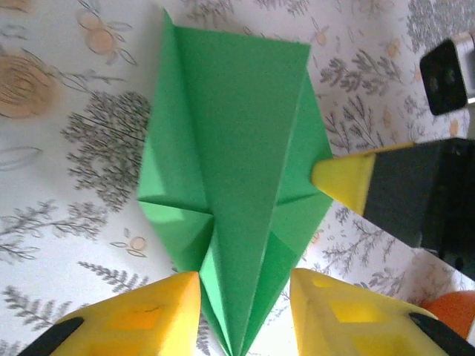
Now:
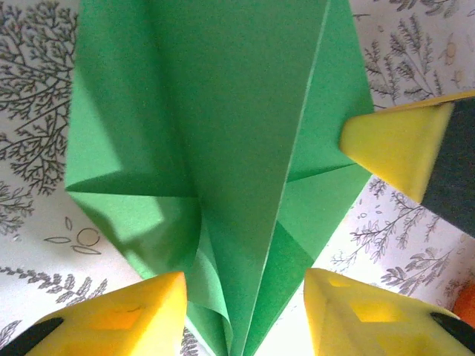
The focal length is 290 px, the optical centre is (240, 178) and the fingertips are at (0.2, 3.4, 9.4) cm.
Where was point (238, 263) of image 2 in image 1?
[239, 264]
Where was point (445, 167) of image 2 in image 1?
[375, 193]
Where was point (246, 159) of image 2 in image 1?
[247, 186]
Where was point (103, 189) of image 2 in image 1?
[157, 202]
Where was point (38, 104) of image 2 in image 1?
[117, 152]
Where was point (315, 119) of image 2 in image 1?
[294, 162]
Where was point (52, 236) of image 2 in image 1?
[115, 242]
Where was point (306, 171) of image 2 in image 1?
[288, 197]
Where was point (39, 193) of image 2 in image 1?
[111, 210]
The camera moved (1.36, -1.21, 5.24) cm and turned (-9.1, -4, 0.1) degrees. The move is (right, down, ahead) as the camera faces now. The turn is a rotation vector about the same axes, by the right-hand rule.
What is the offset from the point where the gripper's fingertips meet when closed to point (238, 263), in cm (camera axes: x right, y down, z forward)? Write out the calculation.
In image 1: (239, 264)
Lens distortion: small
With the camera's turn undone = (239, 264) rotated by (9.1, 4, -0.1) degrees = (259, 216)
Shift in y = 216 - 263 = -47 px
Pixels from centre = 216 - 178 = 38 px
Depth = (focal length * move down - pixels from centre * move ahead) / shift = (290 * (-1.21) - 38 * 5.24) / (-47) = (-350.9 - 199.12) / (-47) = -550.02 / (-47) = 11.7 cm
Right of the camera = (x - centre x) * depth / focal length = (238 - 240) * 11.7 / 290 = -0.1 cm
Down from the camera = (y - centre y) * depth / focal length = (263 - 178) * 11.7 / 290 = 3.4 cm
Offset = (right, down, depth) - fingertips = (-0.1, 3.4, 11.7) - (0.2, 3.4, 9.4) = (-0.3, 0.0, 2.3) cm
Between the fingers? no
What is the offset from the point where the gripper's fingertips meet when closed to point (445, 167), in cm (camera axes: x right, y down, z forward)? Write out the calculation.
In image 1: (375, 193)
Lens distortion: small
With the camera's turn undone = (375, 193) rotated by (9.1, 4, -0.1) degrees = (401, 146)
Shift in x = 401 - 445 = -44 px
Pixels from centre = 401 - 240 = 161 px
Depth = (focal length * move right - pixels from centre * move ahead) / shift = (290 * 1.36 - 161 * 5.24) / (-44) = (394.4 - 843.64) / (-44) = -449.24 / (-44) = 10.2 cm
Right of the camera = (x - centre x) * depth / focal length = (445 - 240) * 10.2 / 290 = 7.2 cm
Down from the camera = (y - centre y) * depth / focal length = (167 - 178) * 10.2 / 290 = -0.4 cm
Offset = (right, down, depth) - fingertips = (7.2, -0.4, 10.2) - (0.2, 3.4, 9.4) = (7.0, -3.8, 0.8) cm
Between the fingers? no
